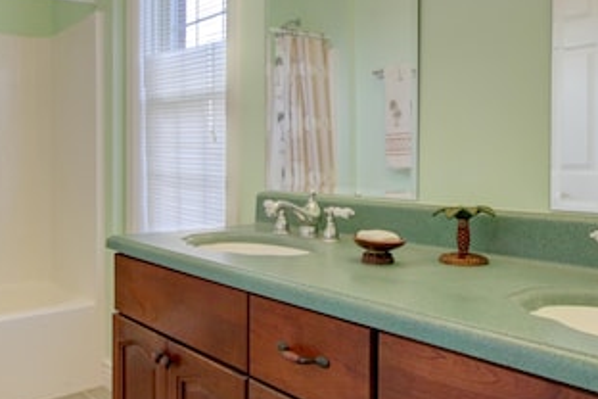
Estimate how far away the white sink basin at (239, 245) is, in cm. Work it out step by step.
Edges: (185, 238), (307, 254)
True size ≈ 34.8 cm
Size in pixels = sqrt((307 - 185)^2 + (254 - 238)^2) = 123 px
Focal length ≈ 550 px
Depth = focal length * true size / size in pixels = 550 * 34.8 / 123 = 155.6 cm
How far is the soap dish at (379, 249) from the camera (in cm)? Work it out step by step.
Edges: (354, 242), (404, 242)
True size ≈ 10.2 cm
Size in pixels = 404 - 354 = 50 px
Depth = focal length * true size / size in pixels = 550 * 10.2 / 50 = 112.2 cm
